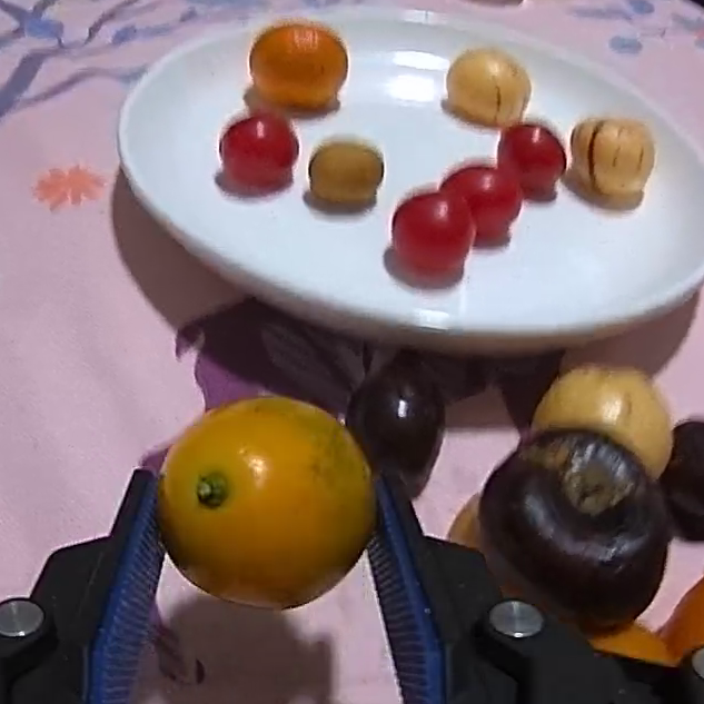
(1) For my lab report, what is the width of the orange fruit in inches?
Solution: 1.4
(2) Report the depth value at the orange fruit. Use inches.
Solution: 3.9
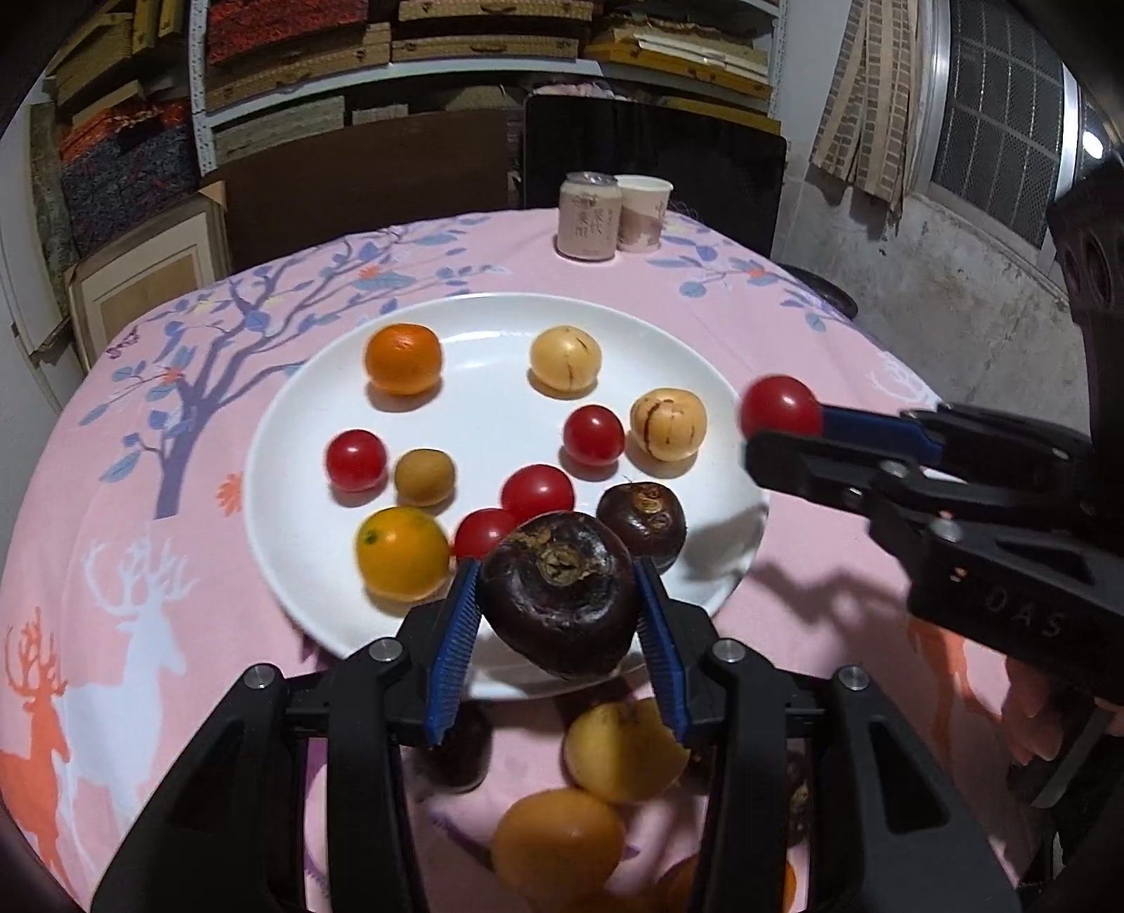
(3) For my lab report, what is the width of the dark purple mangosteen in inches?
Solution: 1.7
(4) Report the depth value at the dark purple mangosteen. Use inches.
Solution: 4.0
